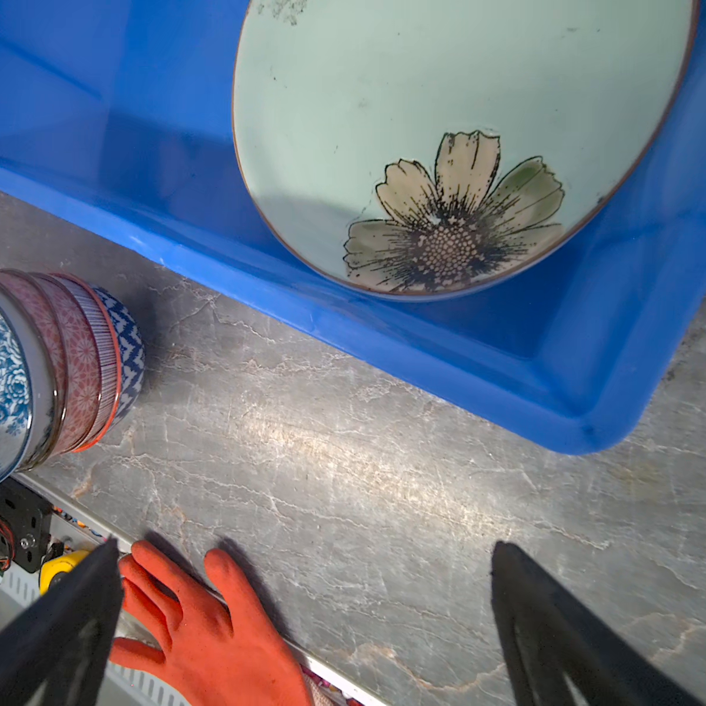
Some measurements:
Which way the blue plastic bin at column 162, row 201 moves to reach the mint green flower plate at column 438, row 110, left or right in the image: right.
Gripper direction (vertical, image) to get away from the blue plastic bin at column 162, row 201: down.
